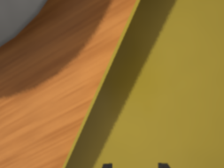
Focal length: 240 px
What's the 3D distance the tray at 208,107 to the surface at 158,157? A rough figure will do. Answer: around 6 cm
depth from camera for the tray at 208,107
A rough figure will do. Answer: around 18 cm
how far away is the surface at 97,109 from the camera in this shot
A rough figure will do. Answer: around 19 cm
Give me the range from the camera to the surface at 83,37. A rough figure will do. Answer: around 18 cm
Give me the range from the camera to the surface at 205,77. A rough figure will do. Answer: around 18 cm
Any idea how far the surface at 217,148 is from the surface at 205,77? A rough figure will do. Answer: around 6 cm
